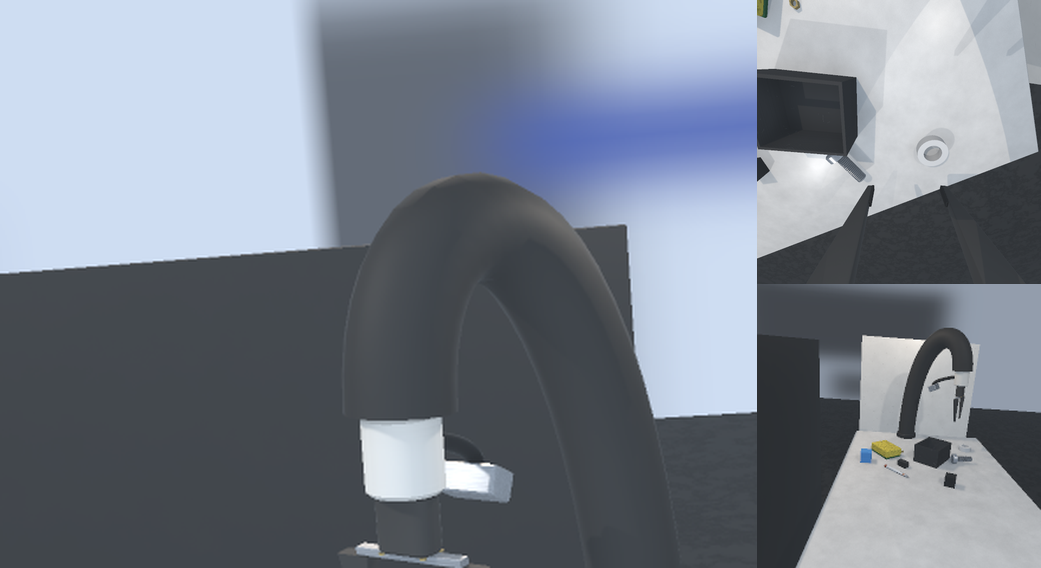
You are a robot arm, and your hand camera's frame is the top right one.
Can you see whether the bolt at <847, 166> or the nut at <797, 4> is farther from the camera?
The bolt
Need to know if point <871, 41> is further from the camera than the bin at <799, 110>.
No
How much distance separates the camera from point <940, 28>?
Approx. 200 millimeters
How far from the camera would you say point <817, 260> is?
Approx. 1805 millimeters
